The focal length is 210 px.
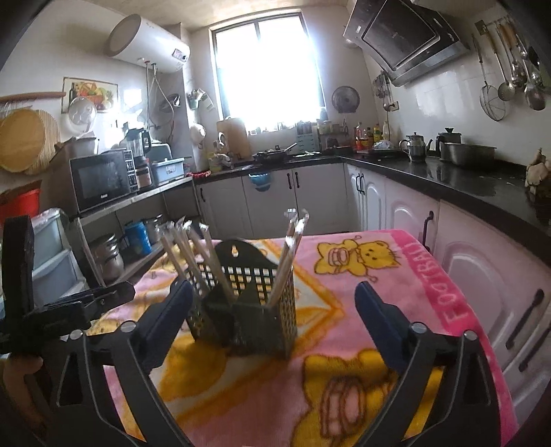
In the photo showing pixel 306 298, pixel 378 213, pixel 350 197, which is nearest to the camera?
pixel 306 298

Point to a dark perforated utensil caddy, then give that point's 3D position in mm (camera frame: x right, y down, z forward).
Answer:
(255, 275), at (-28, 73, 310)

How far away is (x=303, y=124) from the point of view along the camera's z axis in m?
1.97

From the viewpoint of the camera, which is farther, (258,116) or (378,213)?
(258,116)

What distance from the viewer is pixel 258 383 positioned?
0.747ft

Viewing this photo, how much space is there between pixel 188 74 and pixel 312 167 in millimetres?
1705

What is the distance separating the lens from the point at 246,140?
2071 mm

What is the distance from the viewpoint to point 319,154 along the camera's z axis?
5.962 feet

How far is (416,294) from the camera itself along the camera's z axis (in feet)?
1.04

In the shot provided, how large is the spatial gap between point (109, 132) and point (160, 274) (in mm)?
1351

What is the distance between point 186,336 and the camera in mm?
321

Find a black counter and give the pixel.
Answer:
[464,182]

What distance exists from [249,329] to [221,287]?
79 millimetres

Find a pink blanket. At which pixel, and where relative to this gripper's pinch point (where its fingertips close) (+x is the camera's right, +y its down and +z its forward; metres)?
(378, 275), offset (0.225, 0.068, 0.276)

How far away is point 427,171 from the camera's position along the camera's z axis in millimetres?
527

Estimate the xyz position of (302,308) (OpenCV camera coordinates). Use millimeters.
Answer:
(52, 149, 361)

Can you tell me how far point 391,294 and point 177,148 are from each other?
2130mm

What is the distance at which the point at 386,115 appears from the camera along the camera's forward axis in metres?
1.58

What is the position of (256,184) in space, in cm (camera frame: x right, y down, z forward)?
(-13.2, -32.6, 160.8)

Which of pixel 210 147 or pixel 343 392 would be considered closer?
pixel 343 392
